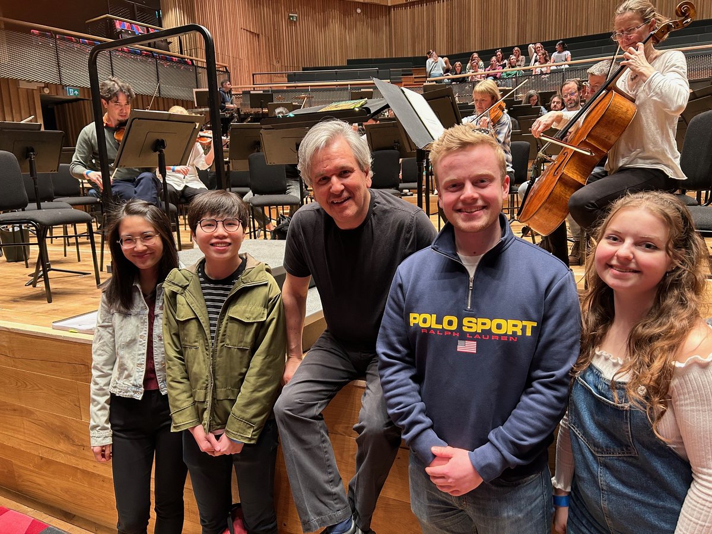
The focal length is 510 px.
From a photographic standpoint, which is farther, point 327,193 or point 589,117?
point 589,117

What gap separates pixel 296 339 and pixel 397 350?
0.50m

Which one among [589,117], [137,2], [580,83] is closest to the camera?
[589,117]

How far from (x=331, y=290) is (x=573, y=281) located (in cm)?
64

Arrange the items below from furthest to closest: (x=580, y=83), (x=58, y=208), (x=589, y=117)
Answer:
(x=580, y=83) → (x=58, y=208) → (x=589, y=117)

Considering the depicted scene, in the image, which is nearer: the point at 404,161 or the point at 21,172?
the point at 21,172

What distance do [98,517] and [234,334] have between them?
59.1 inches

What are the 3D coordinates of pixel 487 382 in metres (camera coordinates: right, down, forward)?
(0.28, 0.25, 1.10)

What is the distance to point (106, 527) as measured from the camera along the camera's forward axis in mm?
2334

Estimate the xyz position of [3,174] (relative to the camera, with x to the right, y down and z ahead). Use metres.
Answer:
(-2.11, -0.55, 3.06)

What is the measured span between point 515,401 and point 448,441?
0.18m

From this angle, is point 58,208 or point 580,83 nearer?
point 58,208

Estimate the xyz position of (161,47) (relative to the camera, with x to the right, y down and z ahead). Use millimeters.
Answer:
(-4040, -4558, 10656)

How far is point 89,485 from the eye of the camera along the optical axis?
2281 mm

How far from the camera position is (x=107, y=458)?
167 centimetres

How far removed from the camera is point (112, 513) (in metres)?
2.28

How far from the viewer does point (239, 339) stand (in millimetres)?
1502

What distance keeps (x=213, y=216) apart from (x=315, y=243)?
313 millimetres

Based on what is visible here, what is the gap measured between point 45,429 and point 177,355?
122 cm

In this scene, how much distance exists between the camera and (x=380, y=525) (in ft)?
5.56

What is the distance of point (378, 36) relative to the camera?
1540cm

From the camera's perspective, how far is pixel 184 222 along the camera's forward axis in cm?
632

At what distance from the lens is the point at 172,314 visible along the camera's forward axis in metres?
1.54
